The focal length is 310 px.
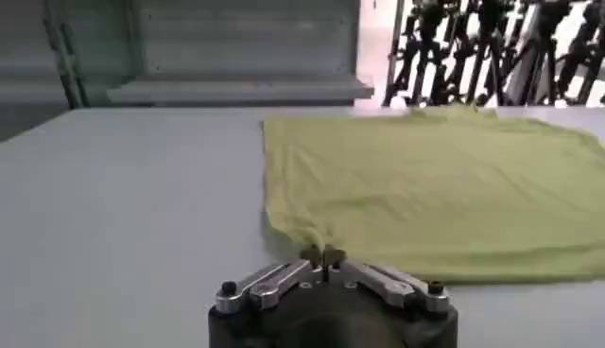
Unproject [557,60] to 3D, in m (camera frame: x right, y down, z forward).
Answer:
(1.080, -0.501, 1.317)

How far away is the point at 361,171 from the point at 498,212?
0.483 feet

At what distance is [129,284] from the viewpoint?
8.35 inches

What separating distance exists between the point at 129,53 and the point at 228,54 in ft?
1.254

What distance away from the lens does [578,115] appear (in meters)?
0.625

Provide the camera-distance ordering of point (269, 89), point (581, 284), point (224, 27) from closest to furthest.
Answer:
point (581, 284) → point (269, 89) → point (224, 27)

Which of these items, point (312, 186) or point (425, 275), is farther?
point (312, 186)

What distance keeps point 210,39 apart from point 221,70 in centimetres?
13.0

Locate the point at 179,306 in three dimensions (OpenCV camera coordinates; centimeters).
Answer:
(-7.9, 8.2, 19.7)

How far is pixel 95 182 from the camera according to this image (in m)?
0.339

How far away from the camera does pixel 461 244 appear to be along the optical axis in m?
0.259

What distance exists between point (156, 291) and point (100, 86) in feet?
3.400

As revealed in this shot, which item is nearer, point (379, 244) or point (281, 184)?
point (379, 244)

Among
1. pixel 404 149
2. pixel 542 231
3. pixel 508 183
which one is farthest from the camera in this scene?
pixel 404 149

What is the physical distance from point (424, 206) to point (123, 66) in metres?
1.244

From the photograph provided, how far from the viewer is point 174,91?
1.050 meters

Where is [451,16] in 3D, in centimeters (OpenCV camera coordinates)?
(50.5, -55.1, 105.7)

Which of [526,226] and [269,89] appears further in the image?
[269,89]

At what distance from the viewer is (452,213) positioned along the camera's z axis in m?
0.301

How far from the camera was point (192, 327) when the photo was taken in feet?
0.603

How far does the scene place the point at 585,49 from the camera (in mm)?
1189

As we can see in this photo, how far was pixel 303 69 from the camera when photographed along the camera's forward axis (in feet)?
4.598

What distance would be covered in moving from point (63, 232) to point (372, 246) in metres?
0.258
